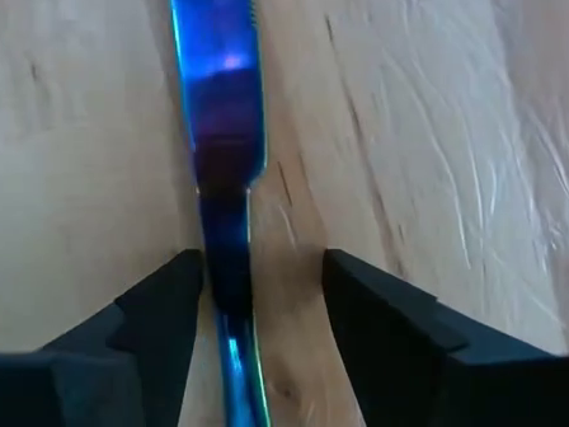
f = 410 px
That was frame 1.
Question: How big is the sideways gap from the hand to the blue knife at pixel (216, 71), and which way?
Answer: 1.3 cm left

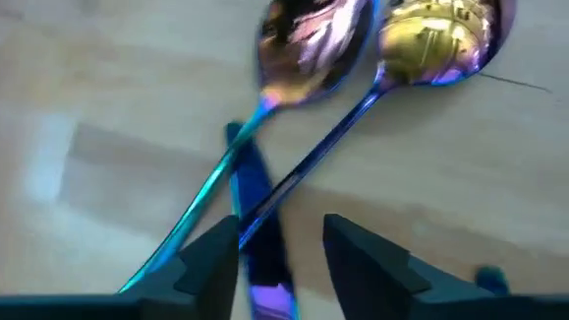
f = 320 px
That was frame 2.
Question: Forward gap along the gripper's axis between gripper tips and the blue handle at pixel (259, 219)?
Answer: 2.7 cm

